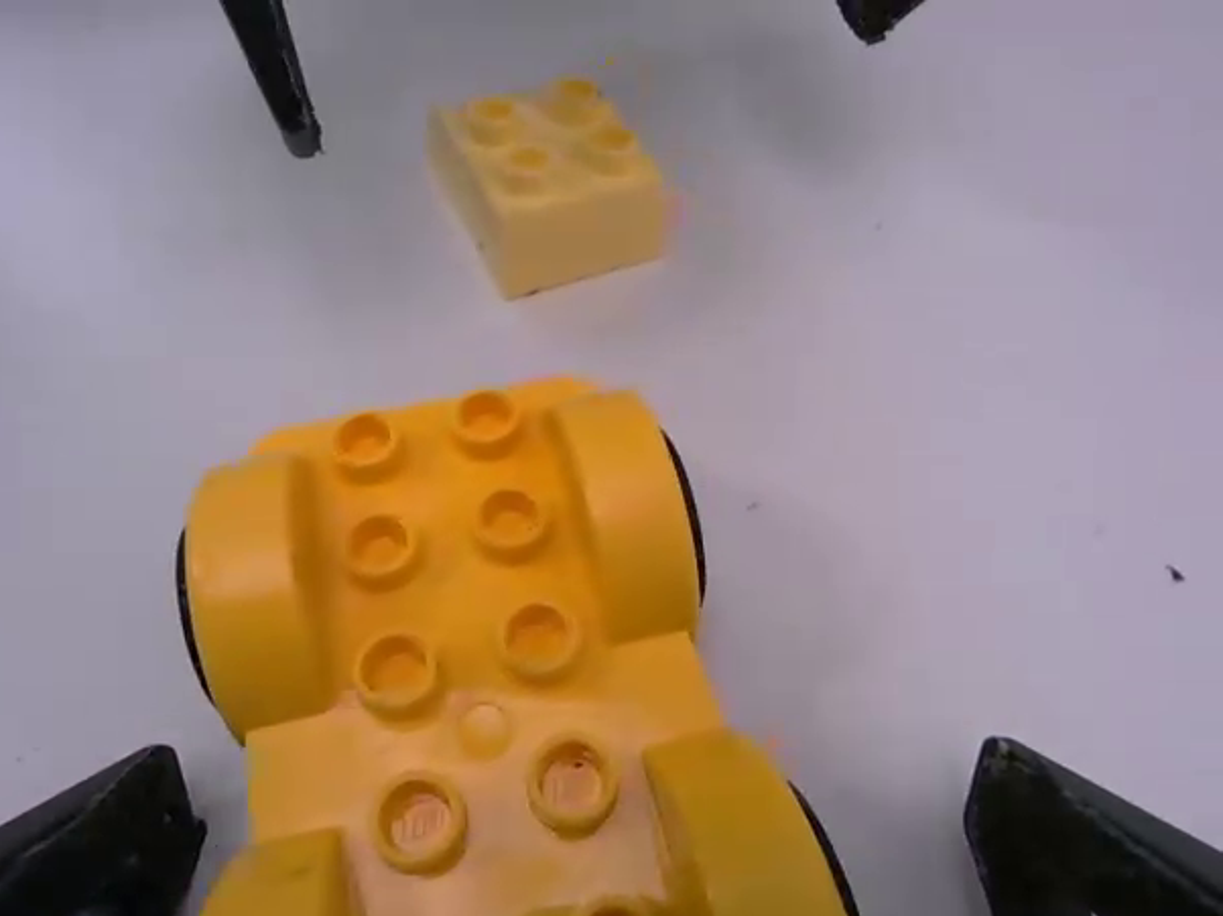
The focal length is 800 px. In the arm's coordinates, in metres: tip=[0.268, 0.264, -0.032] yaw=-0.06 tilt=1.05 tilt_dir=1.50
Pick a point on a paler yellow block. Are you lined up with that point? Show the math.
Paler yellow block: pixel (557, 191)
Where the gripper would land if it went straight down: (581, 788)
Error right in the picture: about -0.005 m
Error up in the picture: about 0.098 m
Picture right, in the arm's axes = (cos(yaw), sin(yaw)) = (cos(-0.06), sin(-0.06)) = (0.998, -0.060)
Picture up, in the arm's axes = (-sin(yaw), cos(yaw)) = (0.060, 0.998)
Move = error right * picture right + error up * picture up = -0.005 * (0.998, -0.060) + 0.098 * (0.060, 0.998) = (0.001, 0.098) m
Target = tip + move = (0.268, 0.264) + (0.001, 0.098) = (0.269, 0.362) m
Length of the move = sqrt(0.001^2 + 0.098^2) = 0.098 m
Lined up (within 0.02 m)? 0.098 >= 0.02, so no
